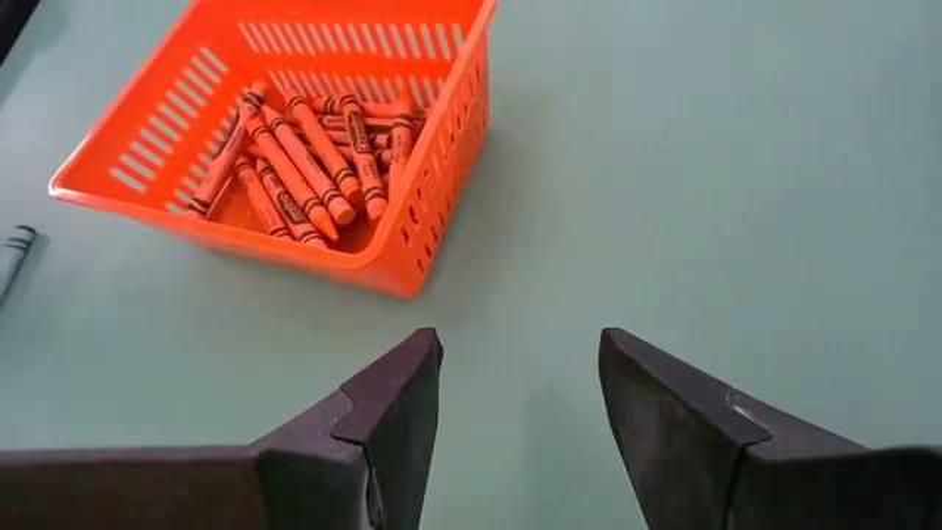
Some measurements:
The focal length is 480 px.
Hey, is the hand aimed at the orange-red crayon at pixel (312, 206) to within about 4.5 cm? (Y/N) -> N
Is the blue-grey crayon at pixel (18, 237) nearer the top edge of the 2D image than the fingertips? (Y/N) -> Y.
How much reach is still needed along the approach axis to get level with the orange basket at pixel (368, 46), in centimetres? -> Close to 12.4 cm.
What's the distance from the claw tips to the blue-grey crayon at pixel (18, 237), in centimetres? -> approx 30.7 cm
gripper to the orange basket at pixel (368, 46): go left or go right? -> Confirmed: left.
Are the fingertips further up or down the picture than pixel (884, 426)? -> In the picture, the fingertips appear further up.
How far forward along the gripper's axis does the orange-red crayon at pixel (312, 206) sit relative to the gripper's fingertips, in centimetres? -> That'd be 9.5 cm.
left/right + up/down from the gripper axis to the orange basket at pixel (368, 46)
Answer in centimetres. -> It's 5.5 cm to the left and 7.5 cm up in the gripper's frame.
